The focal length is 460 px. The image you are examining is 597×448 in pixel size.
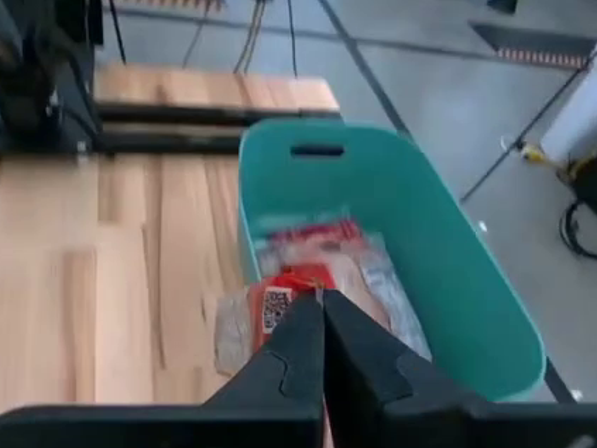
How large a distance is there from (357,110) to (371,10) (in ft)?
4.19

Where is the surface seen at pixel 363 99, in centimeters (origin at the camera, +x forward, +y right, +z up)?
(237.9, 33.3, 64.0)

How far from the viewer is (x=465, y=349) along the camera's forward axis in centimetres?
39.2

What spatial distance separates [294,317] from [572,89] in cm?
359.0

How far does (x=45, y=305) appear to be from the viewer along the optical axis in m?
0.37

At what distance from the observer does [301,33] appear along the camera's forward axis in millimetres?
2701

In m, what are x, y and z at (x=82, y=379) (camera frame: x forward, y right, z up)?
(0.342, -0.166, -0.119)

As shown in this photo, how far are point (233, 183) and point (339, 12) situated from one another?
9.358 ft

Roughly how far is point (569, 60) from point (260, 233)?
12.606ft

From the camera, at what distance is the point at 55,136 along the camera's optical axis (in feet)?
1.53

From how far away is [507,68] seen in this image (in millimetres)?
3098

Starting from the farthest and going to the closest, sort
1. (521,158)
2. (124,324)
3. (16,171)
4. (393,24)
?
(393,24)
(521,158)
(16,171)
(124,324)

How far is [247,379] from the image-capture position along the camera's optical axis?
64mm

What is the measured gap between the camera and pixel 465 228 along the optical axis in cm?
40.1

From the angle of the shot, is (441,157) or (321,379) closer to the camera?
(321,379)

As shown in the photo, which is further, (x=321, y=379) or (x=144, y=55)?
(x=144, y=55)

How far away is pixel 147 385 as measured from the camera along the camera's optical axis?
354mm

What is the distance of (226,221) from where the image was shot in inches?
19.11

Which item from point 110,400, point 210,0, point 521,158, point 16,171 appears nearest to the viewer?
point 110,400

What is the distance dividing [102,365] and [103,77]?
39.5 centimetres

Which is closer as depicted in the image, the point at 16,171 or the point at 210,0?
the point at 16,171

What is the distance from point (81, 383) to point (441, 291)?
1.033 feet

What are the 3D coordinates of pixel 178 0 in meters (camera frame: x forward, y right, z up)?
(2.561, -0.680, 1.260)
